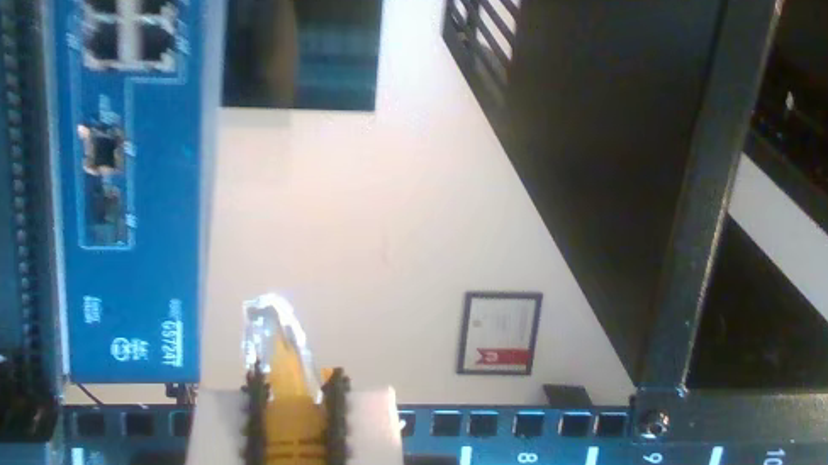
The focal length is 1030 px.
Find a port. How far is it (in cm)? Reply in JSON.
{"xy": [102, 141], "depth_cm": 31.1}
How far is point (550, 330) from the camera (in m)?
3.38
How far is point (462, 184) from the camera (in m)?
3.07
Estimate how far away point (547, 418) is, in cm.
36.2
